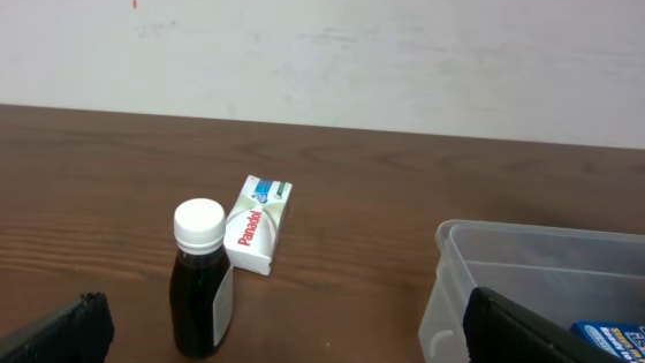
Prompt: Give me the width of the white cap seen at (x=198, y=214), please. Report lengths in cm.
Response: 2.9

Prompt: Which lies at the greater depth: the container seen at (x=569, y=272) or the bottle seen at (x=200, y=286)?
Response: container

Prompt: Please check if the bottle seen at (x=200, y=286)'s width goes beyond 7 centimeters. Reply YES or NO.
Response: NO

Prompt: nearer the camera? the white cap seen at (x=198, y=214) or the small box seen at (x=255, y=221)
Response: white cap

